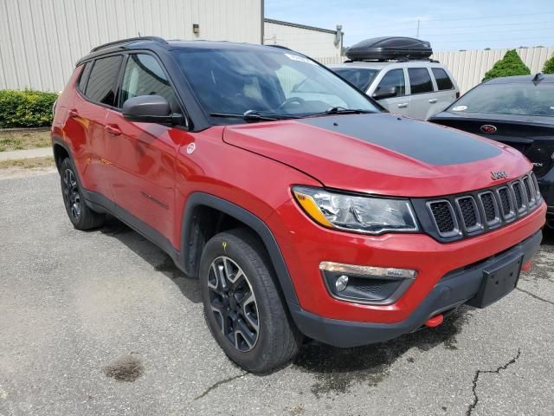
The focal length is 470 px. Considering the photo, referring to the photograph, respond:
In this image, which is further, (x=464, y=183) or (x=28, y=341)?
(x=28, y=341)

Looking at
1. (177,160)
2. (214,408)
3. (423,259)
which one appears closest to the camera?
(423,259)

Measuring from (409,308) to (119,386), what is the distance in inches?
61.2

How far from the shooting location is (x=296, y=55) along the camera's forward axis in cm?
383

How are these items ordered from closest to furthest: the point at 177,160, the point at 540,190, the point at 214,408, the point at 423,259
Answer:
1. the point at 423,259
2. the point at 214,408
3. the point at 177,160
4. the point at 540,190

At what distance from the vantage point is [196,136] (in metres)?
2.67

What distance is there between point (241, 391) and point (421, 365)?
1028 millimetres

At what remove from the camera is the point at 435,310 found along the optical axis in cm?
208

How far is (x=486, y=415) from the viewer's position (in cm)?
225

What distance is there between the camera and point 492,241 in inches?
85.8

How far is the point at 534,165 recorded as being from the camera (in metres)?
3.95

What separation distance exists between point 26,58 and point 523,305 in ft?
43.6

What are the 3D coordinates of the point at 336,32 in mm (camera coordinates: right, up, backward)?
(4034, 11925, -31703)

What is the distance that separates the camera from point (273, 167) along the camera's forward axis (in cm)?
218

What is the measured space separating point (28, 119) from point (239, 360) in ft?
36.0

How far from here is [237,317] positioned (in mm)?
2527

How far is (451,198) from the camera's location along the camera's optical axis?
207 cm

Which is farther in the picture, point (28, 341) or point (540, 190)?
point (540, 190)

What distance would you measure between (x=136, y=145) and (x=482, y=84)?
4.25 meters

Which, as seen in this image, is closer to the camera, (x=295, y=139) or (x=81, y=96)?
(x=295, y=139)

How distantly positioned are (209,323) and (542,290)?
257cm

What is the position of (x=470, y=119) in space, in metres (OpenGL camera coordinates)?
(1.87, 0.86, -4.50)

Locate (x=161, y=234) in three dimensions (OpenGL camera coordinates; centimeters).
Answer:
(-77, -18, -310)
